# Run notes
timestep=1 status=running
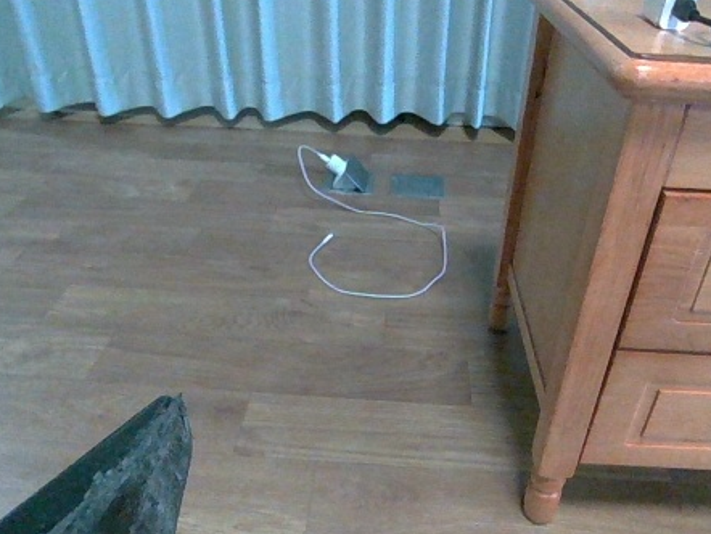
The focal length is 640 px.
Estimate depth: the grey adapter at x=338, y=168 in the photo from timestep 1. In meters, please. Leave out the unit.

1.478

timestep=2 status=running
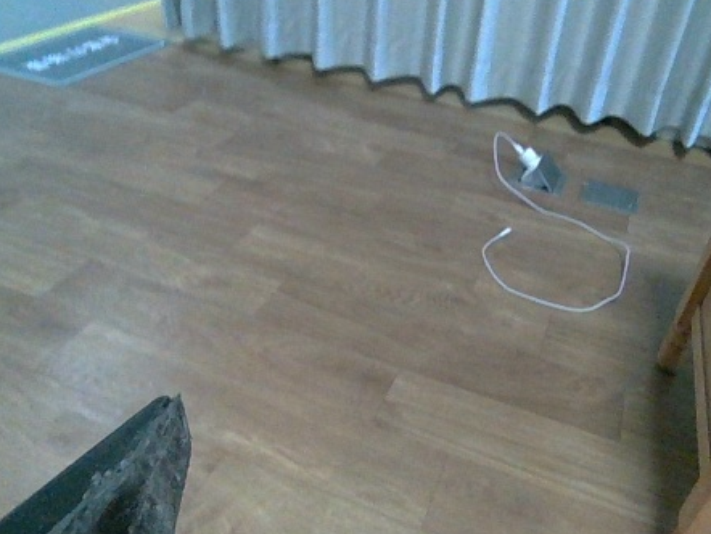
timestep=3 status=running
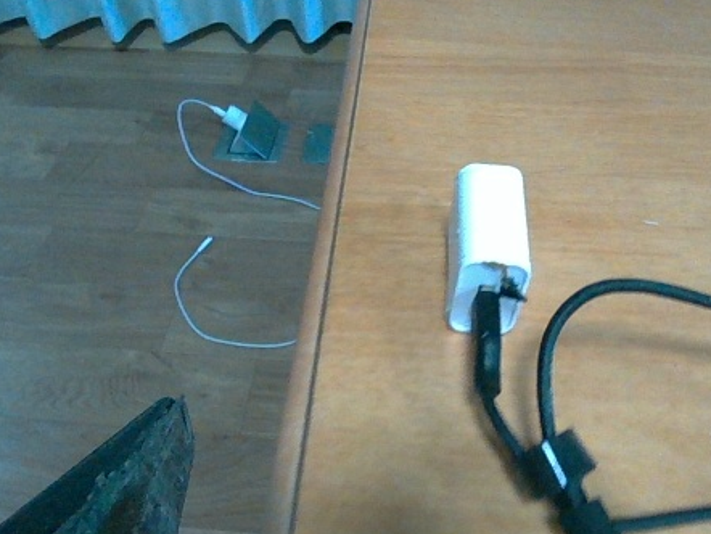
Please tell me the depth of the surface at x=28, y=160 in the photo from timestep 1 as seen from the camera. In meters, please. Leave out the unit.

1.570

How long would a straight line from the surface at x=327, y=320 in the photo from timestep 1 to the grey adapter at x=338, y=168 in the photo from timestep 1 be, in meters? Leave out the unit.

0.547

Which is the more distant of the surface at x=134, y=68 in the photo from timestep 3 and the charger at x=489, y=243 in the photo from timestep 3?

surface at x=134, y=68 in the photo from timestep 3

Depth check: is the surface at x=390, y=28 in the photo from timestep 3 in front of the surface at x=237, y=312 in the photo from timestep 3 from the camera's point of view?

yes

